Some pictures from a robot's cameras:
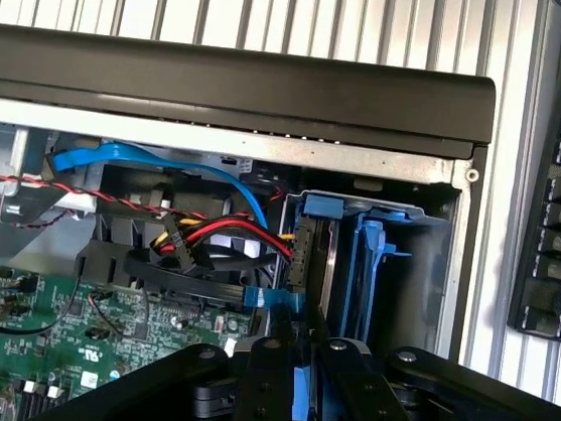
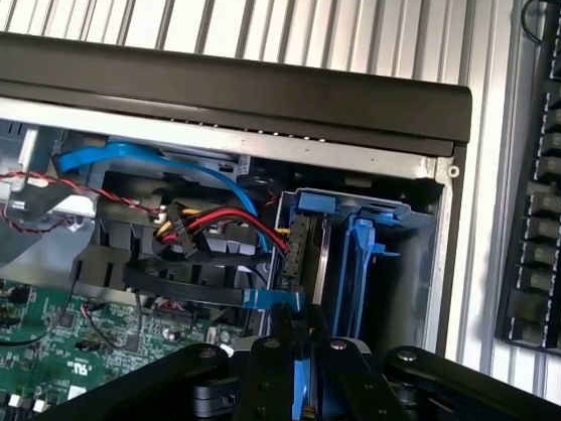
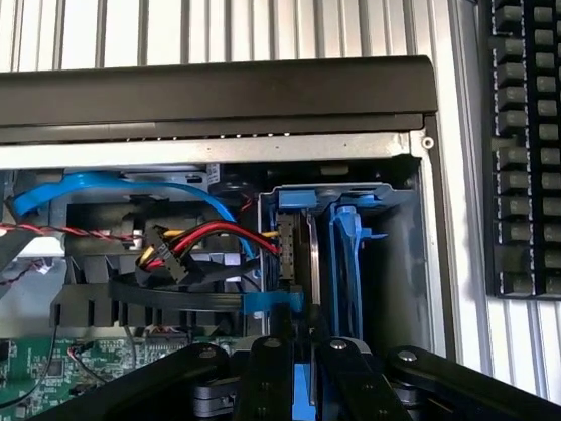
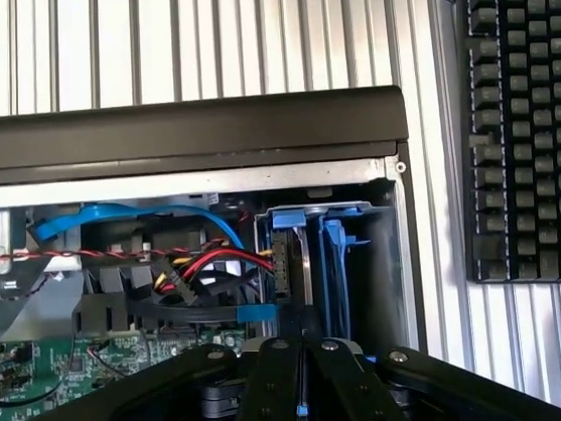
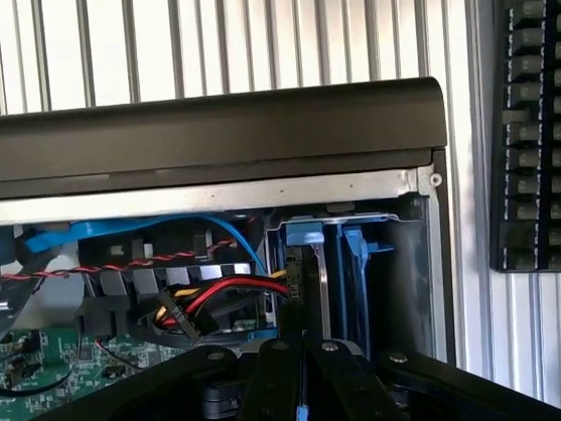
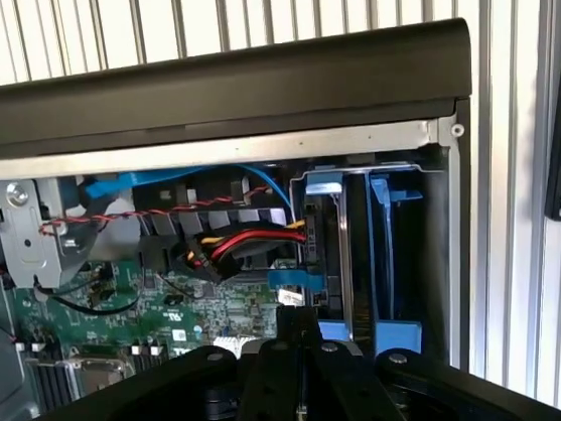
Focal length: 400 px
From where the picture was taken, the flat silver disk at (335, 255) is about 0.196 metres away.
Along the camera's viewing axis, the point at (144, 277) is 0.356 metres out.
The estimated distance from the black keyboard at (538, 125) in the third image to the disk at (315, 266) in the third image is 0.238 metres.
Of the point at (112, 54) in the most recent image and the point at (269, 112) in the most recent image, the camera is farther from the point at (112, 54) in the most recent image.
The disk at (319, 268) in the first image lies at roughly 0.176 metres from the camera.
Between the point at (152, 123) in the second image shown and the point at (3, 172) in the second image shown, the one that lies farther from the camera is the point at (3, 172) in the second image shown.
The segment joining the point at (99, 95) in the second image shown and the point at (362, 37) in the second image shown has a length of 0.262 metres.
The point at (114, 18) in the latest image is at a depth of 0.347 metres.
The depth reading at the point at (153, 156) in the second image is 0.187 metres.
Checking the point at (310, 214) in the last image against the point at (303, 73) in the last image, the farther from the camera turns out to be the point at (310, 214) in the last image.
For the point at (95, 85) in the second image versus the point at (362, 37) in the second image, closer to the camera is the point at (95, 85) in the second image.
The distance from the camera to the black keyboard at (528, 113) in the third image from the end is 0.322 metres.
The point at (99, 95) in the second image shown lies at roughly 0.181 metres from the camera.
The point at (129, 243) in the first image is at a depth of 0.238 metres.
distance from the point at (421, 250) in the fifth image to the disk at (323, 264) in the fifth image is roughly 0.047 metres
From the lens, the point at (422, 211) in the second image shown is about 0.181 metres away.
